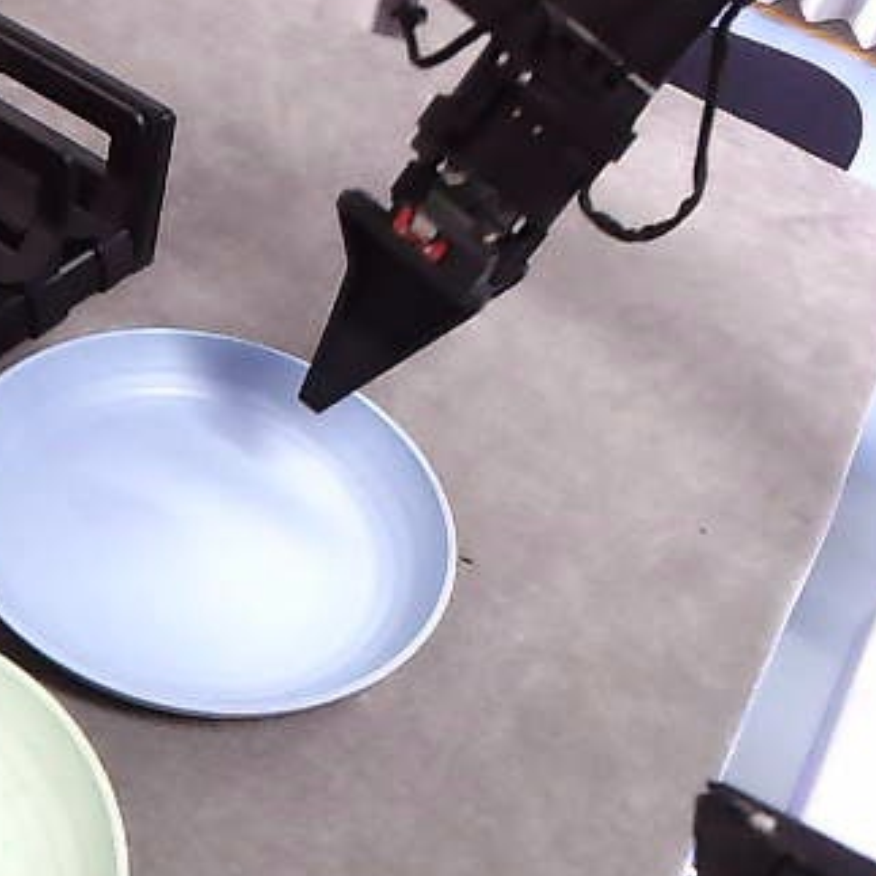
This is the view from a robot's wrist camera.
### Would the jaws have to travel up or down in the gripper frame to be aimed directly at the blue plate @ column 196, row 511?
down

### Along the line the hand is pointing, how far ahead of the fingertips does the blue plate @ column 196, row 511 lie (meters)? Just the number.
0.363

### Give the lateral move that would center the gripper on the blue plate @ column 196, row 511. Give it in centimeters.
left by 3.5

